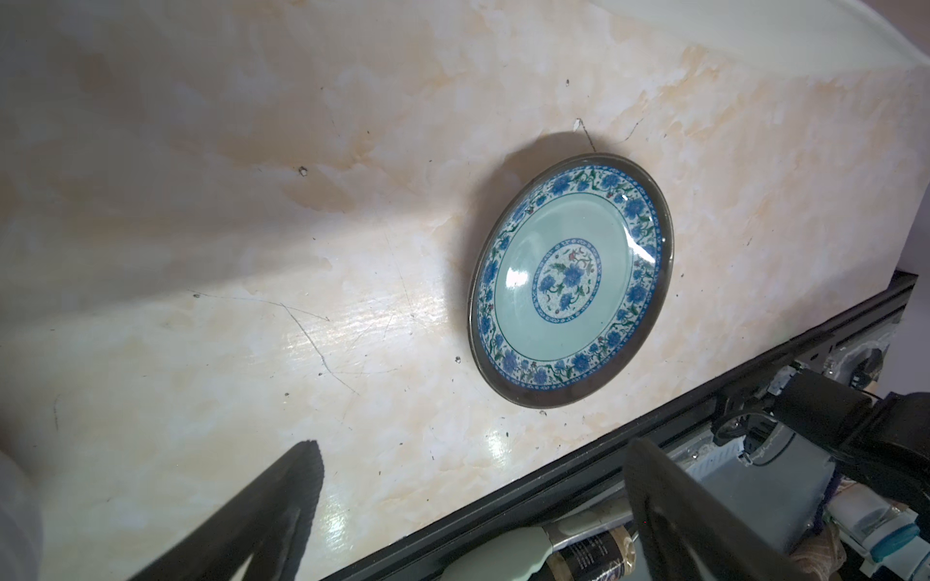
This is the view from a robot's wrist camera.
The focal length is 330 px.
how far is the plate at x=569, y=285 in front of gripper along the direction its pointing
13.0cm
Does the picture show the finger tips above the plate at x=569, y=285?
no
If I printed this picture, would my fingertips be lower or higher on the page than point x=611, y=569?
higher
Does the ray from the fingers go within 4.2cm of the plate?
no
